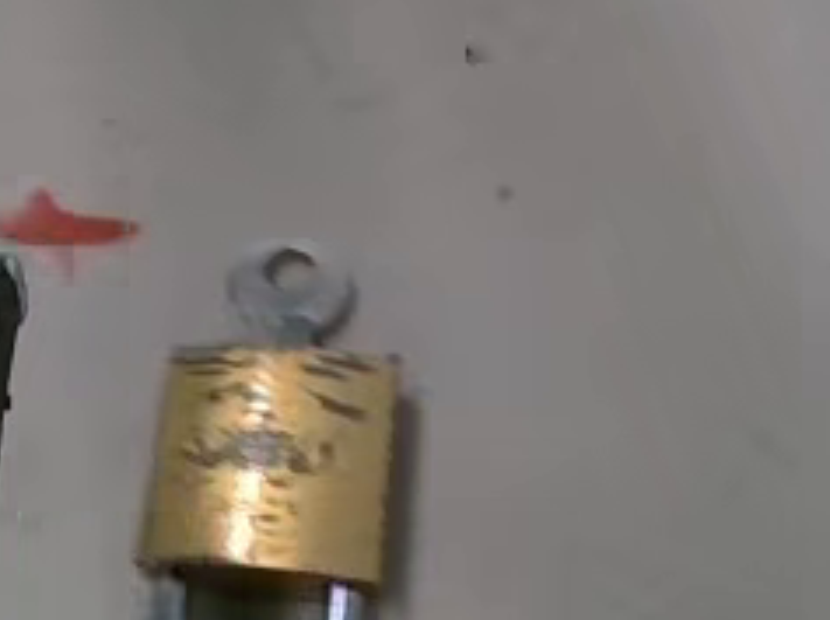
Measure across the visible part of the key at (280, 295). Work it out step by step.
Physical span ≈ 1.2 cm
Endpoints: (225, 295), (355, 295)
Span in the image = 355 - 225 = 130 px
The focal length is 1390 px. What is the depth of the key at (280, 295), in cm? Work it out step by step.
Distance from the camera = focal length * physical span / span in the image = 1390 * 1.2 / 130 = 12.8 cm
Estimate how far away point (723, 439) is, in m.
0.119
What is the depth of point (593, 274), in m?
0.131
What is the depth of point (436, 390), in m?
0.125
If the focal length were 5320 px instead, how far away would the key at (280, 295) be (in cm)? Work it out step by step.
Distance from the camera = focal length * physical span / span in the image = 5320 * 1.2 / 130 = 49.1 cm
